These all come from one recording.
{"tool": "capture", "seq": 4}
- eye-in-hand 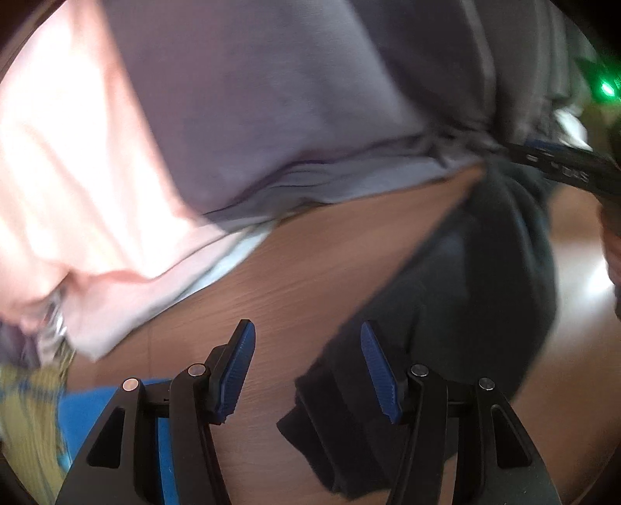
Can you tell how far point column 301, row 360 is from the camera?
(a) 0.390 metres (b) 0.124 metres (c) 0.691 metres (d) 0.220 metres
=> (d) 0.220 metres
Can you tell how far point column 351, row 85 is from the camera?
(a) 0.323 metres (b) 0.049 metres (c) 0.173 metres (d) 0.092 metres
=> (c) 0.173 metres
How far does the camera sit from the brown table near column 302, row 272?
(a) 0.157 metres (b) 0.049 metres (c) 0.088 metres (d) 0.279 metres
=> (d) 0.279 metres
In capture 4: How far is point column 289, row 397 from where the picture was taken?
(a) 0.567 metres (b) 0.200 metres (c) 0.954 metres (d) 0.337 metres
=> (b) 0.200 metres
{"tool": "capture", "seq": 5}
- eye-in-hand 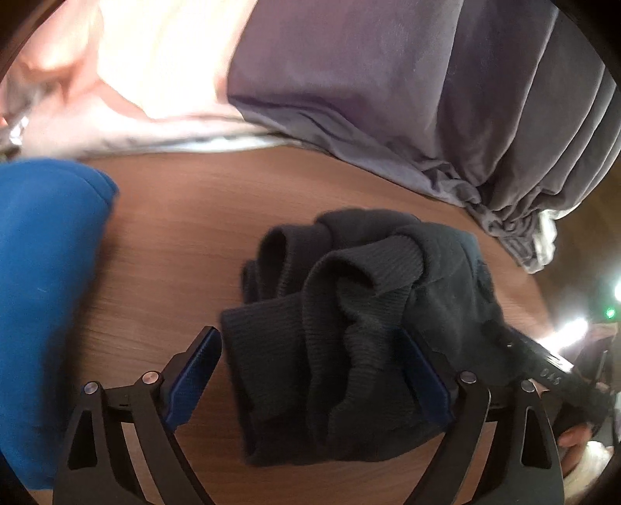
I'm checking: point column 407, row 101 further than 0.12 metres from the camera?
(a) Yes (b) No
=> (a) Yes
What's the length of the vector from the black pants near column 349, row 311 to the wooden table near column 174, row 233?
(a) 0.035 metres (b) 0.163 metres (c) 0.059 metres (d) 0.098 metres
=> (b) 0.163 metres
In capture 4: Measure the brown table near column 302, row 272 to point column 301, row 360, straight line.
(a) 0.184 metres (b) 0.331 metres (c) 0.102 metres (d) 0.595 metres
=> (c) 0.102 metres
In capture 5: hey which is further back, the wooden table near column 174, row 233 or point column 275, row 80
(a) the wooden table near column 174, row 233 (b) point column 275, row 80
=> (b) point column 275, row 80
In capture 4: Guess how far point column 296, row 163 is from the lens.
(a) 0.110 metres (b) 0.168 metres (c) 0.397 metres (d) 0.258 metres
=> (d) 0.258 metres
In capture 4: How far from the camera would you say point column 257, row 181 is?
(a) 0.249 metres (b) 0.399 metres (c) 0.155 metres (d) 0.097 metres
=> (a) 0.249 metres
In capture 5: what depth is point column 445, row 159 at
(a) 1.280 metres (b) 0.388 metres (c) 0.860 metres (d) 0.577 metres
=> (b) 0.388 metres
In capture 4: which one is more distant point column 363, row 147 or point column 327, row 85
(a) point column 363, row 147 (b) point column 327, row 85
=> (a) point column 363, row 147
